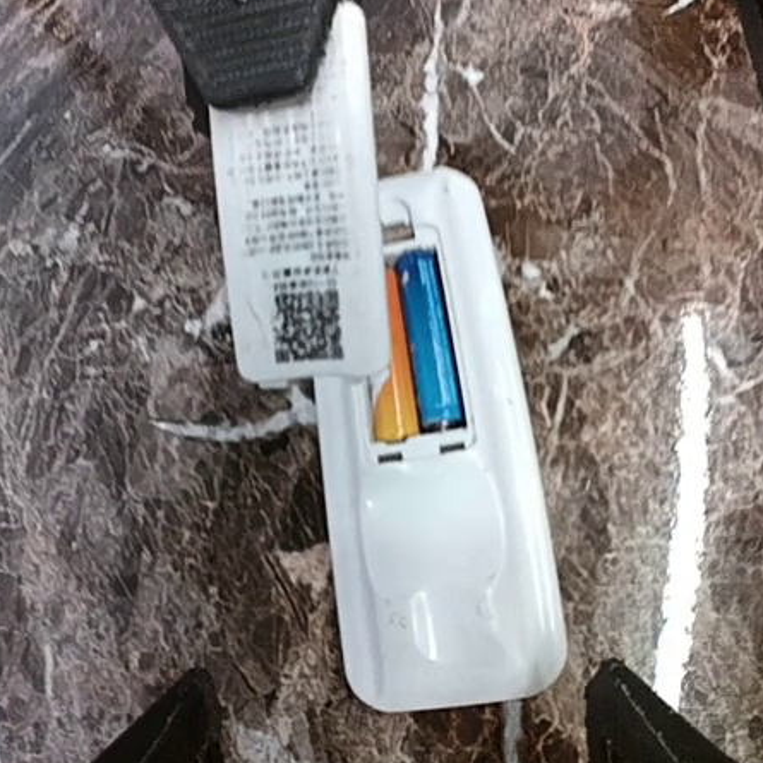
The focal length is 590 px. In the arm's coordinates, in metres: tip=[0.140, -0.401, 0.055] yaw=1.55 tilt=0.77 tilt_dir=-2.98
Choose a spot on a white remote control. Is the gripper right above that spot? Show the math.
White remote control: pixel (450, 540)
Going straight down, the gripper lands at: (422, 679)
Error right in the image: about 0.006 m
Error up in the image: about 0.029 m
Image right, in the arm's axes = (cos(yaw), sin(yaw)) = (cos(1.55), sin(1.55)) = (0.021, 1.000)
Image up, in the arm's axes = (-sin(yaw), cos(yaw)) = (-1.000, 0.021)
Move = error right * image right + error up * image up = 0.006 * (0.021, 1.000) + 0.029 * (-1.000, 0.021) = (-0.029, 0.007) m
Goal = tip + move = (0.140, -0.401) + (-0.029, 0.007) = (0.111, -0.394) m
Length of the move = sqrt((-0.029)^2 + 0.007^2) = 0.030 m
Lined up (within 0.02 m)? 0.030 >= 0.02, so no
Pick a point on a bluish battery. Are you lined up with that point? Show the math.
Bluish battery: pixel (431, 338)
Going straight down, the gripper lands at: (422, 679)
Error right in the image: about 0.003 m
Error up in the image: about 0.075 m
Image right, in the arm's axes = (cos(yaw), sin(yaw)) = (cos(1.55), sin(1.55)) = (0.021, 1.000)
Image up, in the arm's axes = (-sin(yaw), cos(yaw)) = (-1.000, 0.021)
Move = error right * image right + error up * image up = 0.003 * (0.021, 1.000) + 0.075 * (-1.000, 0.021) = (-0.075, 0.005) m
Goal = tip + move = (0.140, -0.401) + (-0.075, 0.005) = (0.065, -0.396) m
Length of the move = sqrt((-0.075)^2 + 0.005^2) = 0.075 m
Lined up (within 0.02 m)? 0.075 >= 0.02, so no
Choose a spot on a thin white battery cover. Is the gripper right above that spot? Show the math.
Thin white battery cover: pixel (300, 230)
Going straight down, the gripper lands at: (422, 679)
Error right in the image: about -0.007 m
Error up in the image: about 0.069 m
Image right, in the arm's axes = (cos(yaw), sin(yaw)) = (cos(1.55), sin(1.55)) = (0.021, 1.000)
Image up, in the arm's axes = (-sin(yaw), cos(yaw)) = (-1.000, 0.021)
Move = error right * image right + error up * image up = -0.007 * (0.021, 1.000) + 0.069 * (-1.000, 0.021) = (-0.069, -0.006) m
Goal = tip + move = (0.140, -0.401) + (-0.069, -0.006) = (0.071, -0.407) m
Length of the move = sqrt((-0.069)^2 + (-0.006)^2) = 0.069 m
Lined up (within 0.02 m)? 0.069 >= 0.02, so no
